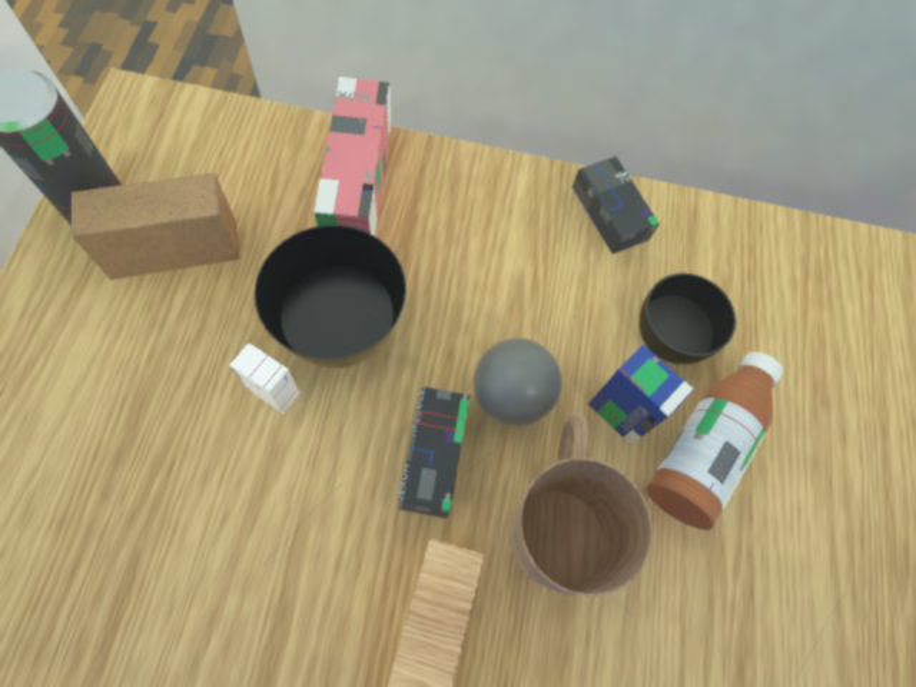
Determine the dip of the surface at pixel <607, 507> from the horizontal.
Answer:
About 84°.
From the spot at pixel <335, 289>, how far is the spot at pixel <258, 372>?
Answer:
About 11.3 centimeters.
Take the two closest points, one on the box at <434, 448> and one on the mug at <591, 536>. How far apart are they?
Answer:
About 4.3 centimeters.
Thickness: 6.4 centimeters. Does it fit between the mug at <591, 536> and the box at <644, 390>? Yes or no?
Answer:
No.
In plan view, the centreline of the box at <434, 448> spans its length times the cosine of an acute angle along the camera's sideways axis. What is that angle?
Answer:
About 80°.
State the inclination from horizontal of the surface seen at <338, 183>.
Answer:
About 0°.
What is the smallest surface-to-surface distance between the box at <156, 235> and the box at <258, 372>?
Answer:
About 10.3 centimeters.
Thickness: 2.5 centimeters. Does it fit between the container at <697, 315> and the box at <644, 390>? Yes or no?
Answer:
Yes.
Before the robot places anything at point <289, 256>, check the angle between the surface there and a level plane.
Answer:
About 77°.
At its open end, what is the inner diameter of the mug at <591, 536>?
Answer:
About 7.9 centimeters.
